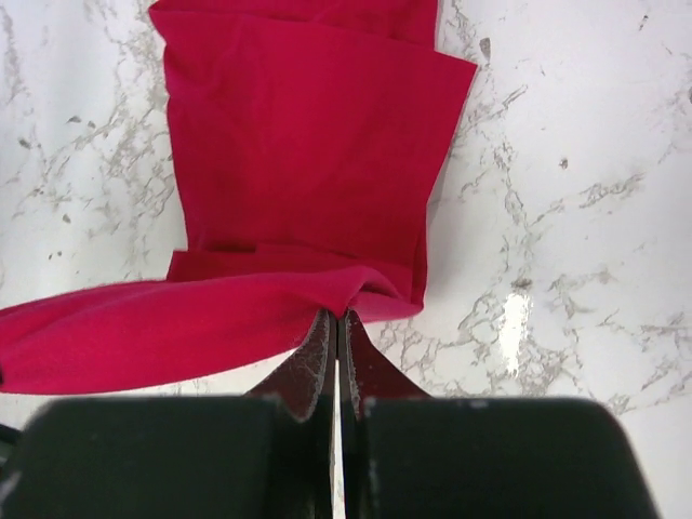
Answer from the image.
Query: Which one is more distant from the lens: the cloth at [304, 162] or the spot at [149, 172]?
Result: the spot at [149, 172]
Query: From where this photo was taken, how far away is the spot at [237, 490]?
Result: ~30 mm
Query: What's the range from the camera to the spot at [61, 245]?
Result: ~394 mm
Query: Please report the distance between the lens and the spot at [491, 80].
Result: ~285 mm
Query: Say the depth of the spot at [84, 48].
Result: ~379 mm
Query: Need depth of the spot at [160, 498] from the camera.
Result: ~29 mm
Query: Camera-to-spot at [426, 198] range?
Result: ~295 mm
